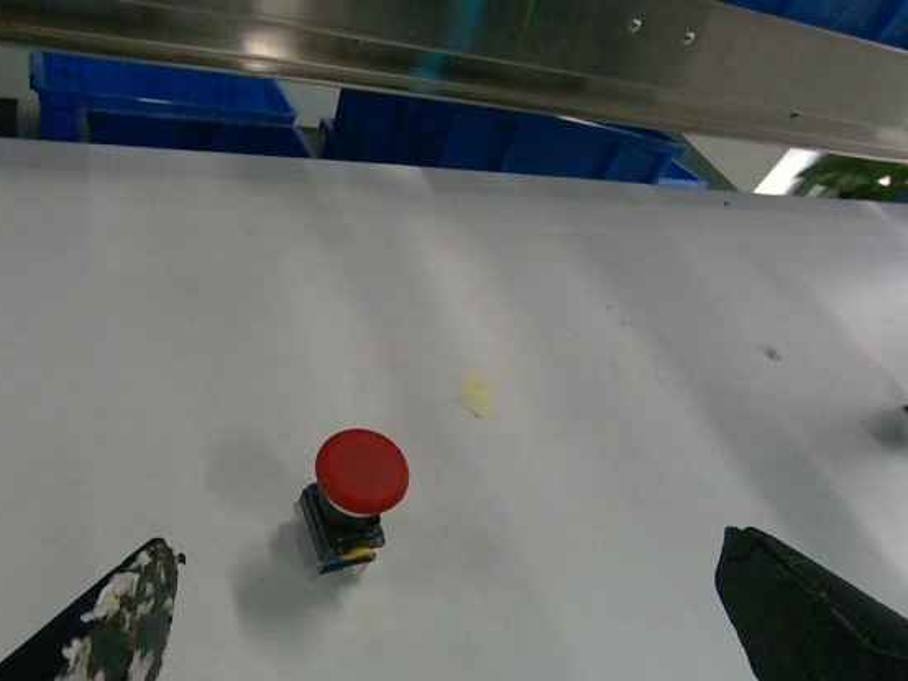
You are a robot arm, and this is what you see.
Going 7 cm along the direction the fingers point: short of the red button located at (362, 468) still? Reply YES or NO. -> YES
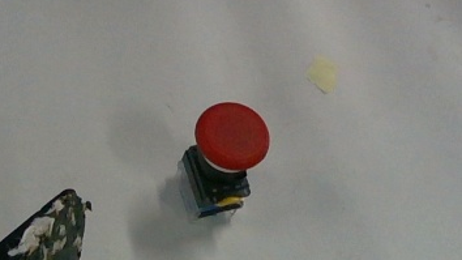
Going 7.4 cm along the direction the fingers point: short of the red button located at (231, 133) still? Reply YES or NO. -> YES
